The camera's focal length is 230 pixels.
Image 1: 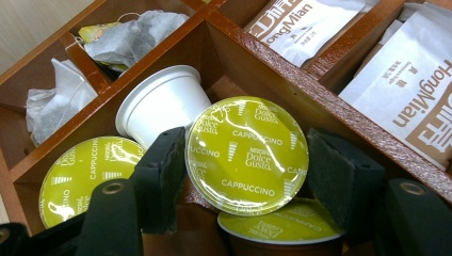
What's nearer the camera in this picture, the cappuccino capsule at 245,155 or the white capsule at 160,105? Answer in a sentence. The cappuccino capsule sits closer.
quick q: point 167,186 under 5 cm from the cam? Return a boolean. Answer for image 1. false
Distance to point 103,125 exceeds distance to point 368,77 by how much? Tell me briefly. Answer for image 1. Just about 2.0 cm.
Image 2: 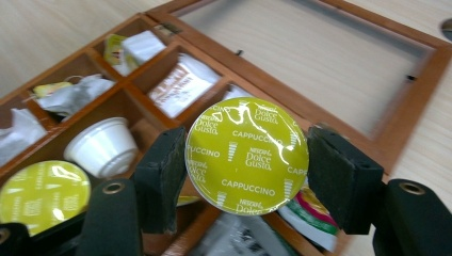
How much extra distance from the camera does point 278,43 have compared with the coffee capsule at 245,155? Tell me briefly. Something like 18.1 cm.
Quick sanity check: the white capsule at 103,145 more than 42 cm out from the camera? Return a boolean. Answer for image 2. false
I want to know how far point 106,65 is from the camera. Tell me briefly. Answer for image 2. 20.0 cm.
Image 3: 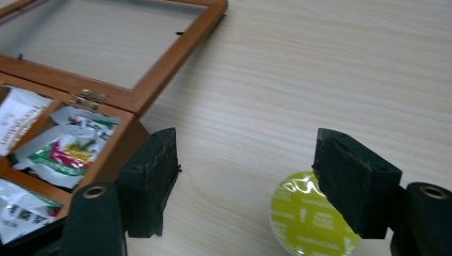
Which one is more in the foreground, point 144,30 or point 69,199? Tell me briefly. Point 69,199.
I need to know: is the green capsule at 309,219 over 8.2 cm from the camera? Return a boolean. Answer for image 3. true
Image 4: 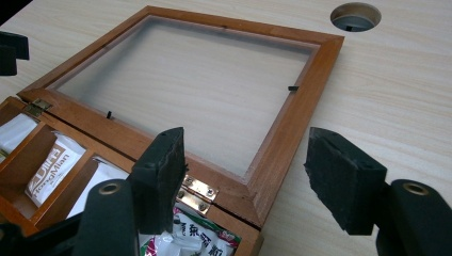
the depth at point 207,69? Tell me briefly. 25.5 cm, roughly.
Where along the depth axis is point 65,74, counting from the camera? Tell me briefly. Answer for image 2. About 21.1 cm from the camera.
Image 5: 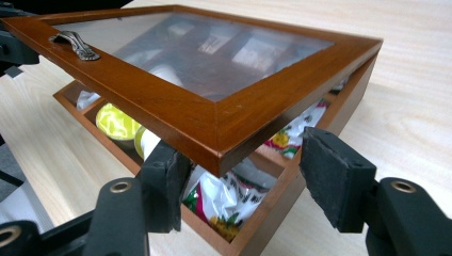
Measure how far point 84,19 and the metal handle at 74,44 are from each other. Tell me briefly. roughly 14.0 cm
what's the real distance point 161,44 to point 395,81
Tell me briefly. Best guess: 23.0 cm.
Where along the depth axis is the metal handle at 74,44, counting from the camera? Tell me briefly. Somewhere near 12.7 cm.
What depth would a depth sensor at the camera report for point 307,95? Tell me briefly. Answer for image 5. Depth: 9.2 cm.
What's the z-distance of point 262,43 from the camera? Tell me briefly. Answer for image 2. Estimated at 27.2 cm.
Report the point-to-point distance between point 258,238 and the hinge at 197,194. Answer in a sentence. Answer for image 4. It's about 4.1 cm.
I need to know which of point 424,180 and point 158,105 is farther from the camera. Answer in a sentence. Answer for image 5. It's point 424,180.
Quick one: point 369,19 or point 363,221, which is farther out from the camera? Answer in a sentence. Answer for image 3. It's point 369,19.
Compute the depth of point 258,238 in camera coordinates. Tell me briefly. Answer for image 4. About 12.0 cm from the camera.
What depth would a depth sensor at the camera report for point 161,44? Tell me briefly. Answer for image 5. Somewhere near 18.5 cm.
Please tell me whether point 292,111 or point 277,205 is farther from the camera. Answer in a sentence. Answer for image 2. Point 292,111 is further away.
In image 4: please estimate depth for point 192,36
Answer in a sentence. It's 28.8 cm away.
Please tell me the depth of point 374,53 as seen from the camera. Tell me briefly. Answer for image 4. Around 22.1 cm.
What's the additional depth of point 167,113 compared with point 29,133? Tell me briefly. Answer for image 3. Around 6.2 cm deeper.
